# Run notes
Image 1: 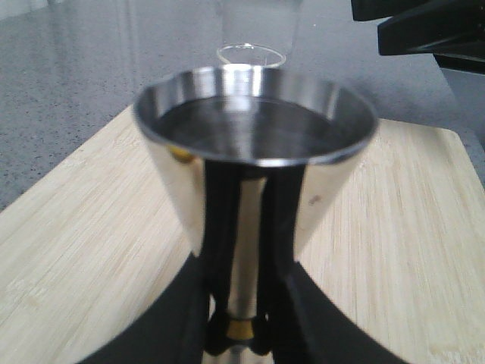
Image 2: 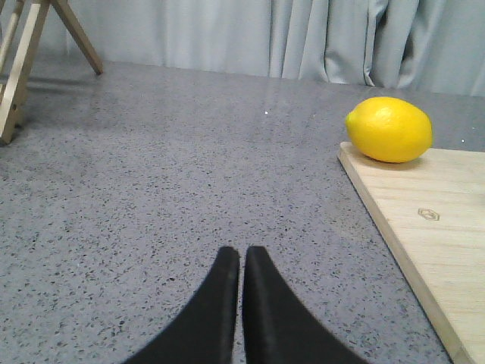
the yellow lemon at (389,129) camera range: 352 millimeters.
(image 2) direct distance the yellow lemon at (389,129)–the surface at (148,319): 265 millimeters.
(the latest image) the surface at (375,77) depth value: 733 millimeters.
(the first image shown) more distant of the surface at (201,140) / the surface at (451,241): The surface at (451,241).
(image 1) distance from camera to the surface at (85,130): 313 millimeters.
